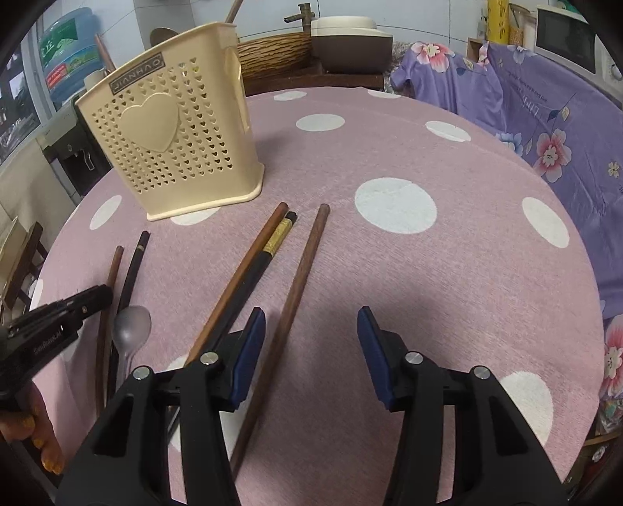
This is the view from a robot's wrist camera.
Say which is nearer to the lens: the spot at pixel [131, 187] or the spot at pixel [127, 144].
the spot at pixel [127, 144]
What's the depth to the spot at pixel [311, 355]? A rough figure will do.
12 cm
From where this photo was taken, how far away is the spot at pixel [121, 354]? A rough figure will do.
12 cm
how far away is the spot at pixel [250, 255] from the camera in this shot
A rough figure will do.
16 cm
What's the front-to-back distance from the spot at pixel [179, 377] to the spot at pixel [297, 56], relative to the camera? A rough figure will do.
52 cm
How far apart are the spot at pixel [121, 354] and the spot at pixel [297, 56] in real space, point to point? A rough figure will do.
85 cm
